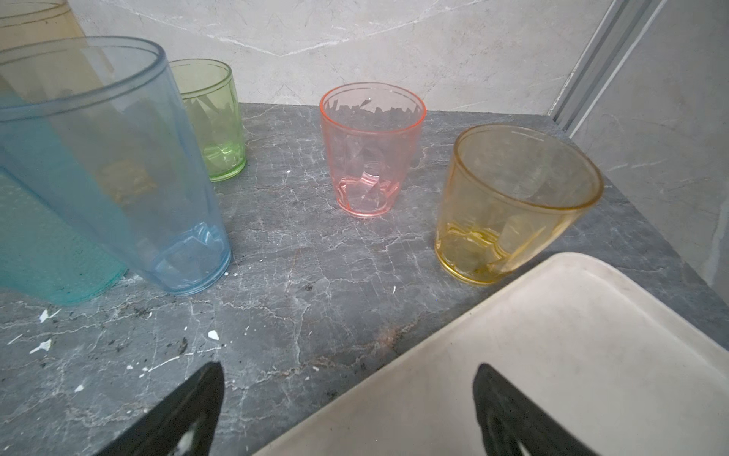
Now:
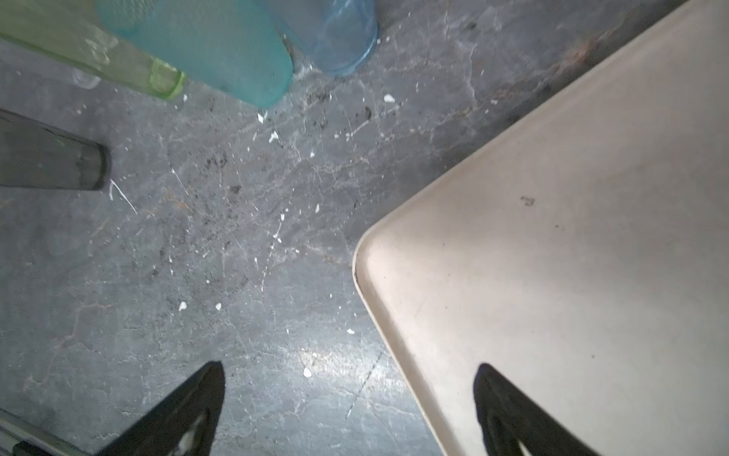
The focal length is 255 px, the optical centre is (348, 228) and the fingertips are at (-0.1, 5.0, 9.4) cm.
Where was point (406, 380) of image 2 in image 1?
out of view
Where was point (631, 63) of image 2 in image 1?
[426, 360]
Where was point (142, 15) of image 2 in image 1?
out of view
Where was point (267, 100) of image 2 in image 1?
[63, 298]
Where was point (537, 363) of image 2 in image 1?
out of view
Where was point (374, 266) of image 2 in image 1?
out of view
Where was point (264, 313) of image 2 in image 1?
out of view
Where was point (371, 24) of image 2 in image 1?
[224, 257]
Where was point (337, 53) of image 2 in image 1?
[174, 275]
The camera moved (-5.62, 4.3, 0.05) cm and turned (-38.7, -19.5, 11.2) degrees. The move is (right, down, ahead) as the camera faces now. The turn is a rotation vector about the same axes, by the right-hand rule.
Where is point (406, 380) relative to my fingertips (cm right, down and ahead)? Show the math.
In image 1: out of view, so can't triangulate
Depth ≈ 18.0 cm
Right of the camera ≈ 4.1 cm
Down from the camera ≈ 10.0 cm
Offset = (right, down, depth) - fingertips = (4.1, 10.0, 18.0) - (-0.1, 5.0, 9.4) = (4.2, 5.0, 8.6) cm
Between the fingers? no
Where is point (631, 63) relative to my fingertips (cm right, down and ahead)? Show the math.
In image 1: (426, 360)
Lens distortion: small
Without the rotation = (426, 360) rotated by (38.7, 19.5, -11.2) degrees = (536, 154)
Shift in x = 536 - 631 = -95 px
Pixels from centre = 536 - 348 = 188 px
Depth = (focal length * move right - pixels from centre * move ahead) / shift = (255 * (-5.62) - 188 * 0.05) / (-95) = (-1433.1 - 9.4) / (-95) = -1442.5 / (-95) = 15.2 cm
Right of the camera ≈ 17.0 cm
Down from the camera ≈ -9.2 cm
Offset = (right, down, depth) - fingertips = (17.0, -9.2, 15.2) - (-0.1, 5.0, 9.4) = (17.1, -14.2, 5.8) cm
Between the fingers? no
